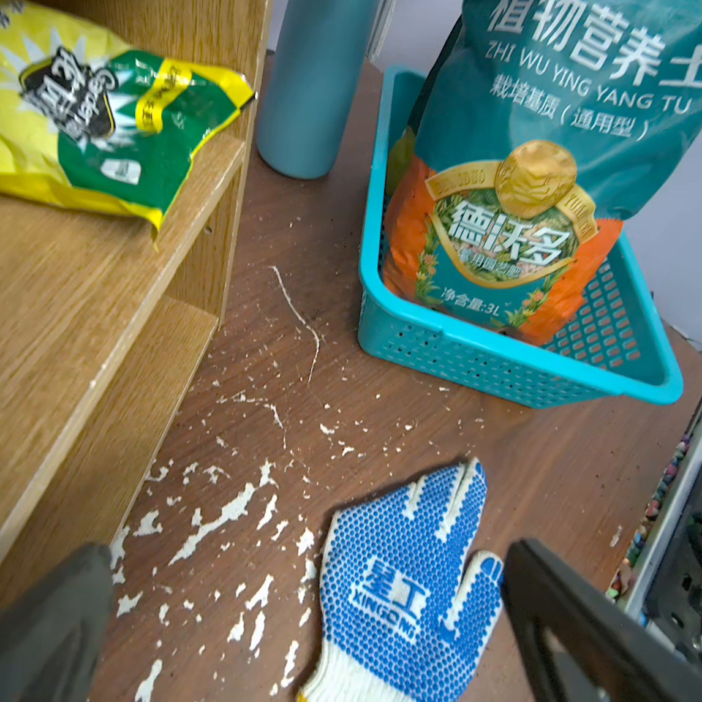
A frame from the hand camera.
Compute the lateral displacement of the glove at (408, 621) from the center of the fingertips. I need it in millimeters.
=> Right: 70 millimeters
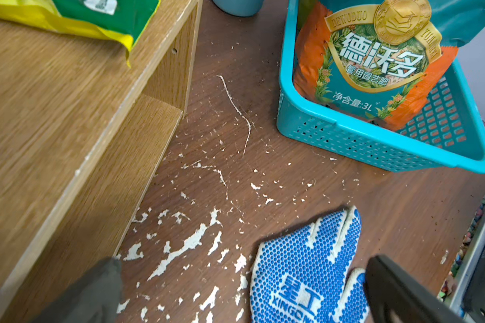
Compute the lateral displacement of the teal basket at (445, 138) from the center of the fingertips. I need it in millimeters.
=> Right: 273 millimeters
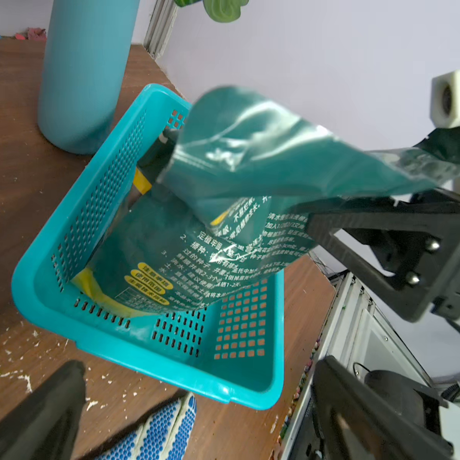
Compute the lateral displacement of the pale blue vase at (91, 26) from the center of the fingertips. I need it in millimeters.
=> Left: 106 millimeters
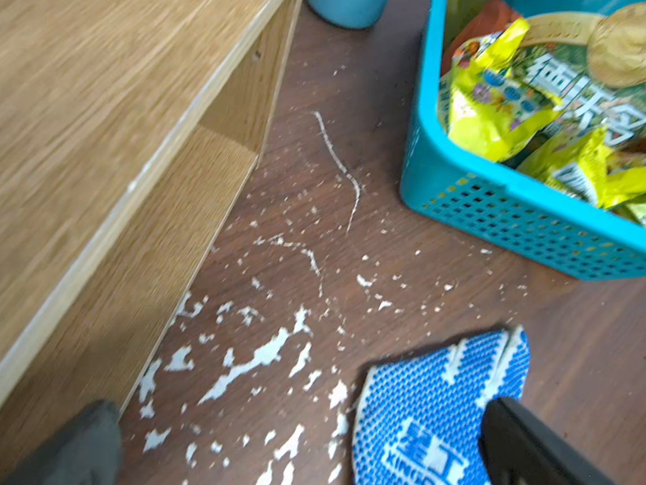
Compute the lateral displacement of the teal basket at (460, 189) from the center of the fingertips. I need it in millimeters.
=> Right: 124 millimeters
